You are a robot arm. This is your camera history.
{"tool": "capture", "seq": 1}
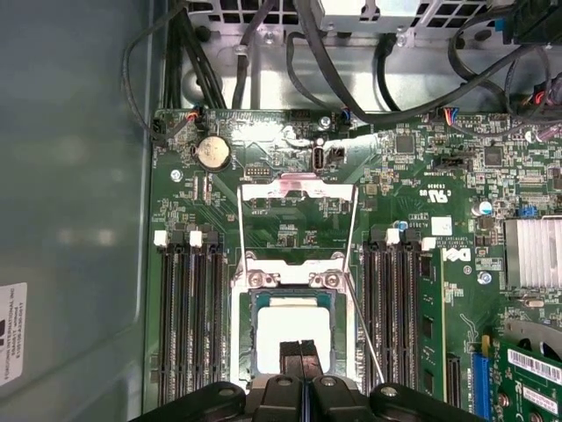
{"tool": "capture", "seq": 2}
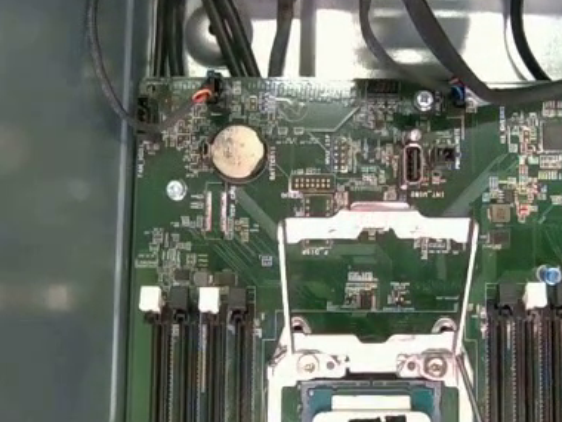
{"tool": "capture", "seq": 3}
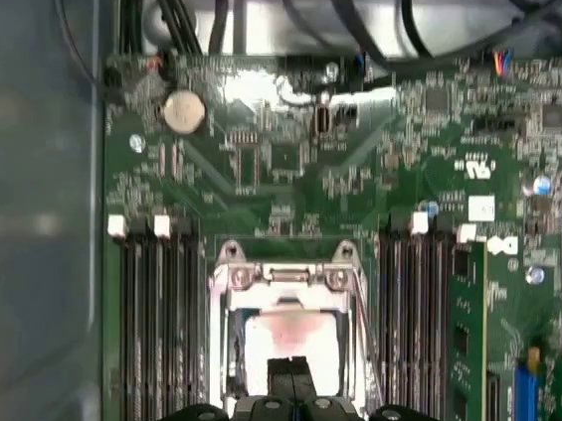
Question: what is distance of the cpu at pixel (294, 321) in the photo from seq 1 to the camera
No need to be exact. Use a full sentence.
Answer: The cpu at pixel (294, 321) in the photo from seq 1 appears at a camera distance of 21 cm.

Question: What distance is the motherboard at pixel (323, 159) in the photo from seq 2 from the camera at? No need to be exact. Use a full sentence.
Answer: In camera coordinates, the motherboard at pixel (323, 159) in the photo from seq 2 has a depth of 23 cm.

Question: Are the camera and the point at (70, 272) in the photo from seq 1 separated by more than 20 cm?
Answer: No.

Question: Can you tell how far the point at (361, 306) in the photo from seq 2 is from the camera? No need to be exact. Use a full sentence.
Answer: The range from the camera to the point at (361, 306) in the photo from seq 2 is 22 cm.

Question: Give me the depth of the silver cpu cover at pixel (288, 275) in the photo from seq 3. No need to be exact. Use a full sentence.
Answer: The camera is separated from the silver cpu cover at pixel (288, 275) in the photo from seq 3 by 19 cm.

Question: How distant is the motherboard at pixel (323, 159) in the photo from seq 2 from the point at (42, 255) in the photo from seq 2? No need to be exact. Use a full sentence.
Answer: The vector from the point at (42, 255) in the photo from seq 2 to the motherboard at pixel (323, 159) in the photo from seq 2 has a length of 10 cm.

